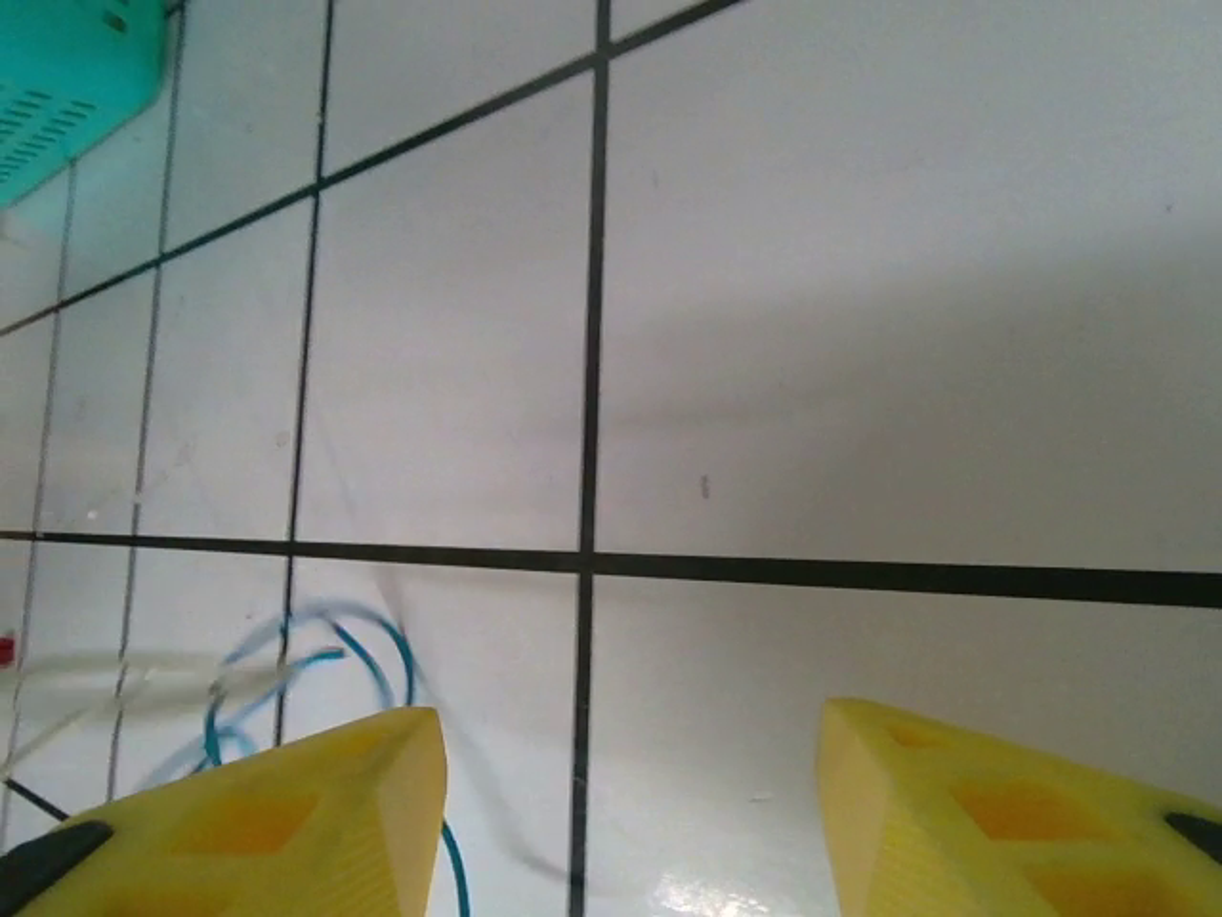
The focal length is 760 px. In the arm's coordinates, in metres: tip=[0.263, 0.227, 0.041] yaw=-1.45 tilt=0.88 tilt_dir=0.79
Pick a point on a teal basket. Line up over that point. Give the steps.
Teal basket: pixel (79, 58)
Spot straight below the gripper: (747, 715)
Error right in the image ≈ -0.220 m
Error up in the image ≈ 0.204 m
Image right, in the arm's axes = (cos(yaw), sin(yaw)) = (cos(-1.45), sin(-1.45)) = (0.121, -0.993)
Image up, in the arm's axes = (-sin(yaw), cos(yaw)) = (0.993, 0.121)
Move = error right × image right + error up × image up = -0.220 × (0.121, -0.993) + 0.204 × (0.993, 0.121) = (0.176, 0.243) m
Target = tip + move = (0.263, 0.227) + (0.176, 0.243) = (0.439, 0.470) m
Length of the move = √(0.176² + 0.243²) = 0.300 m
Already lined up (within 0.02 m)? 0.300 ≥ 0.02, so no
